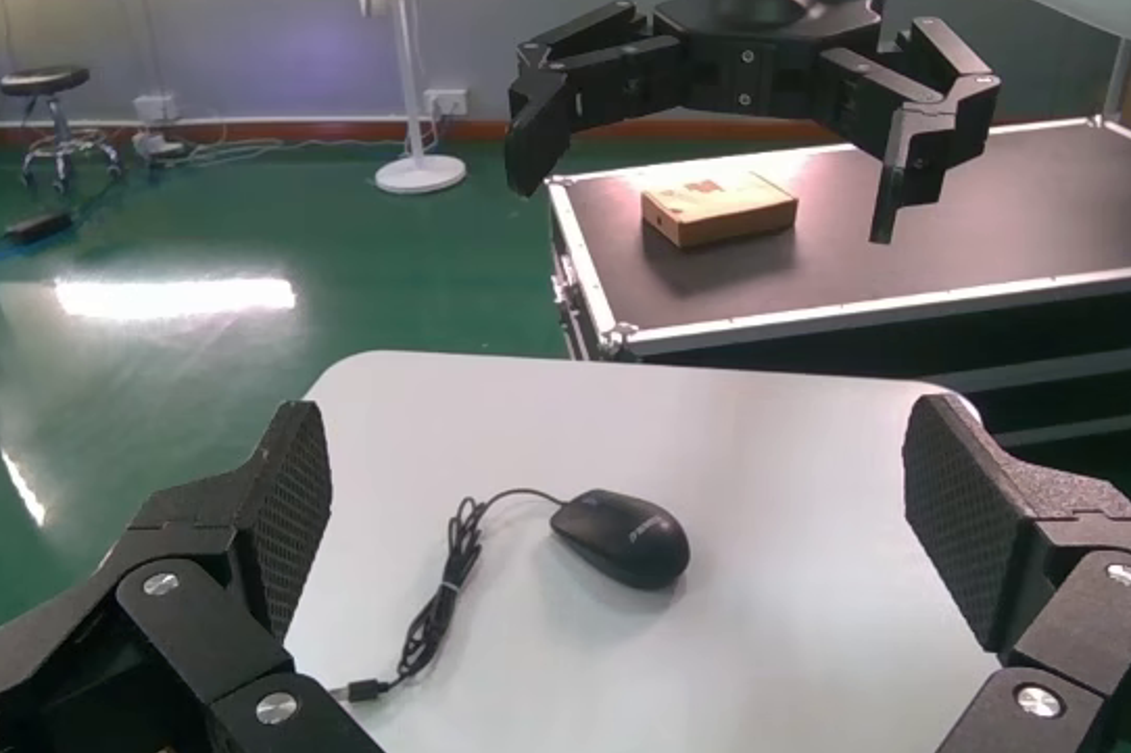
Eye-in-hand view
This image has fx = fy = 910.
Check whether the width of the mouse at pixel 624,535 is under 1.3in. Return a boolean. false
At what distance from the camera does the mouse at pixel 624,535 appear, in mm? roughly 608mm
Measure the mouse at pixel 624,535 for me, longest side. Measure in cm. roughly 9.2cm
